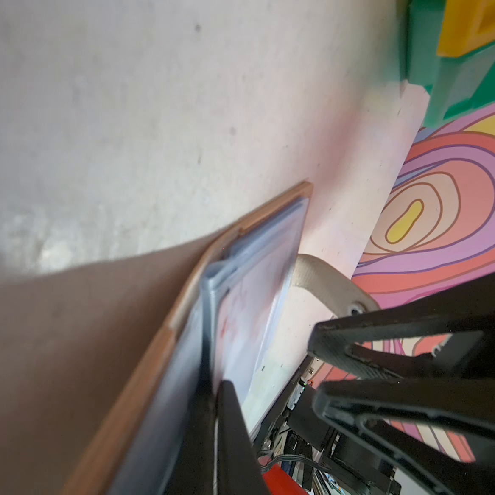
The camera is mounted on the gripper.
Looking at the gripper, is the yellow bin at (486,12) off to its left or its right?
Right
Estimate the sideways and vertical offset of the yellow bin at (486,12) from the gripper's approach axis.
99 millimeters right and 110 millimeters up
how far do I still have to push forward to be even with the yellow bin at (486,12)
64 millimeters
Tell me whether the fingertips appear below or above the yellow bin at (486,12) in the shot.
Below
